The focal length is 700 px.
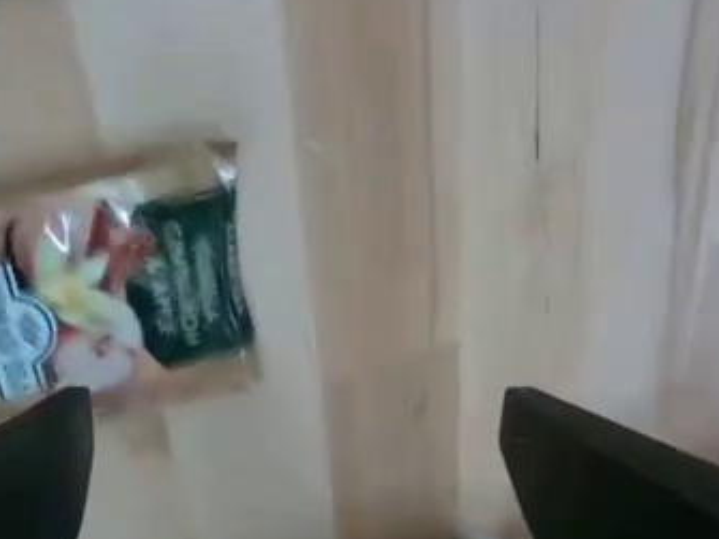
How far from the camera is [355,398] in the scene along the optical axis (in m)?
0.20

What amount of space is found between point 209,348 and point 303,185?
0.05 m

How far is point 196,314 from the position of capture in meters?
0.16

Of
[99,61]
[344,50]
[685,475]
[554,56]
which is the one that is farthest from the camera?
[554,56]

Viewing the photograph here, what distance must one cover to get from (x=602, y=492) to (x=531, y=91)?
4.70 inches

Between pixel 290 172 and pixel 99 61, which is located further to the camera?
pixel 290 172

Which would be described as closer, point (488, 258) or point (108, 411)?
point (108, 411)

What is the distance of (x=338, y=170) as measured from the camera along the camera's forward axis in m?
0.17

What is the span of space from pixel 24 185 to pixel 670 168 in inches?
6.83

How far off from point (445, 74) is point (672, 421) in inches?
6.31

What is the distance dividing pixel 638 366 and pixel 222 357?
141mm

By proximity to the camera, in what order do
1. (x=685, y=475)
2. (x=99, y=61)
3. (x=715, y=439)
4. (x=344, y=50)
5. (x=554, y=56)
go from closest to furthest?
(x=685, y=475), (x=99, y=61), (x=344, y=50), (x=554, y=56), (x=715, y=439)

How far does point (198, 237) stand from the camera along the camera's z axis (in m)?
0.16

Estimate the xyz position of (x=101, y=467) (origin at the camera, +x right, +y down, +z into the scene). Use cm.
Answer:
(-6.7, 5.1, 17.2)

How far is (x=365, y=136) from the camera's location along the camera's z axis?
0.553ft

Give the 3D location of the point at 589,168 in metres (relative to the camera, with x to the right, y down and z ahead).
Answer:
(0.060, -0.027, 0.202)

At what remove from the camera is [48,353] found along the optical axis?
0.489ft

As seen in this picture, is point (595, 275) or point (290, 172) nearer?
point (290, 172)

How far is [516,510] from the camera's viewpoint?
246 mm

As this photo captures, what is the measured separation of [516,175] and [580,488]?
113 mm

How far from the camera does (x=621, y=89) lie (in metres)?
0.20

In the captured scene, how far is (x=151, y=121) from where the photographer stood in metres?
0.15

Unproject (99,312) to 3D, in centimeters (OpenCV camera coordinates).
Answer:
(-5.9, 1.0, 15.2)
